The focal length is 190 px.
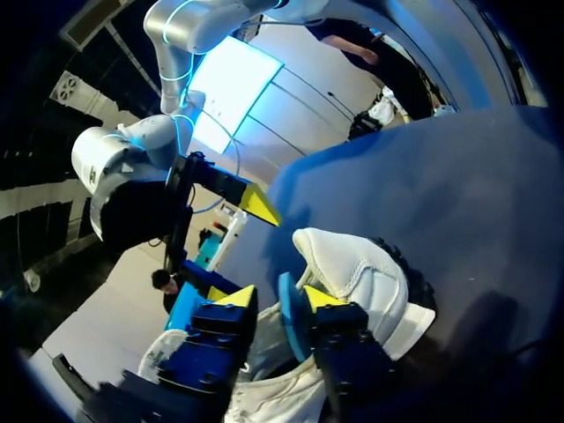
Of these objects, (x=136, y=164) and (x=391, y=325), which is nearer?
(x=391, y=325)

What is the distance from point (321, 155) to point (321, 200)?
0.23 m

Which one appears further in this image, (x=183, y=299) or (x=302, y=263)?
(x=183, y=299)

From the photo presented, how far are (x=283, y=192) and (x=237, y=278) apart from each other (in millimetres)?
341

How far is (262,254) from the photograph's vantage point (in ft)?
1.66

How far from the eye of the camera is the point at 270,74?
1.18m

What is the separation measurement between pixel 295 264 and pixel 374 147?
26.7cm

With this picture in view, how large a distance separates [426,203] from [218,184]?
213 mm

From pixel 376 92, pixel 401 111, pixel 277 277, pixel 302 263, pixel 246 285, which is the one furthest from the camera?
pixel 376 92

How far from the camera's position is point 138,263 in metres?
1.86

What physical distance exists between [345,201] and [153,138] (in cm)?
34.9

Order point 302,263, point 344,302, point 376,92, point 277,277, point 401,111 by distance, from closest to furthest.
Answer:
point 344,302 → point 302,263 → point 277,277 → point 401,111 → point 376,92

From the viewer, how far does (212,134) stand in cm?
156.7

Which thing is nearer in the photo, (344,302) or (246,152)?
(344,302)

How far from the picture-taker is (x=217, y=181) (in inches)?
6.03

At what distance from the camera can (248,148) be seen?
201.4 centimetres

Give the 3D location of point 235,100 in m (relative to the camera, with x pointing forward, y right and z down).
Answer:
(1.348, -0.386, -0.993)

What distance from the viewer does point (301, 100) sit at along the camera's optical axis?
1.94 metres

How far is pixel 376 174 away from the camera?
264 mm

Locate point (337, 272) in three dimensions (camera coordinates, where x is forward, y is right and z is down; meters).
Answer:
(0.085, 0.027, 0.028)

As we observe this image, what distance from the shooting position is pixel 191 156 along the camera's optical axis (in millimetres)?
150

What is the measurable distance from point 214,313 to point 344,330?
0.06 metres

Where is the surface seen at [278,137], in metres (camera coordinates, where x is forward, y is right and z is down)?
(2.017, -0.020, -0.904)
